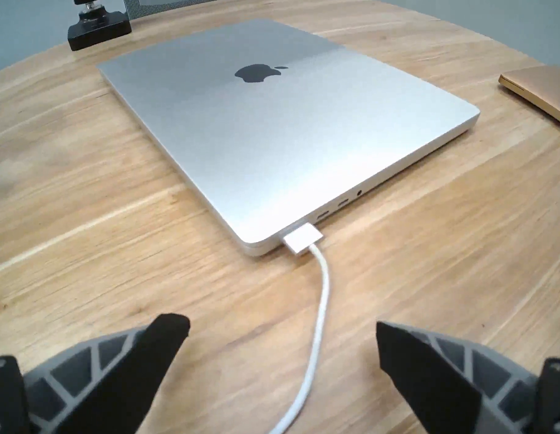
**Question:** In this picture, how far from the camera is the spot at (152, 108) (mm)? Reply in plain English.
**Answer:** The distance from the camera to the spot at (152, 108) is 228 millimetres.

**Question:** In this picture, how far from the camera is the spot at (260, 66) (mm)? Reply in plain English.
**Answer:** The distance from the camera to the spot at (260, 66) is 274 millimetres.

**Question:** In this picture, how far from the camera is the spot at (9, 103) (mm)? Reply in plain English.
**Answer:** The distance from the camera to the spot at (9, 103) is 310 millimetres.

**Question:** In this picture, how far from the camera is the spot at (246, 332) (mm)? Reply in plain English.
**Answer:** The distance from the camera to the spot at (246, 332) is 127 millimetres.

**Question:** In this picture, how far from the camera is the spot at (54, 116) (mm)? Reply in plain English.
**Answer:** The distance from the camera to the spot at (54, 116) is 268 millimetres.

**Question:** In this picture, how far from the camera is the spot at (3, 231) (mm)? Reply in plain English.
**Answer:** The distance from the camera to the spot at (3, 231) is 169 millimetres.

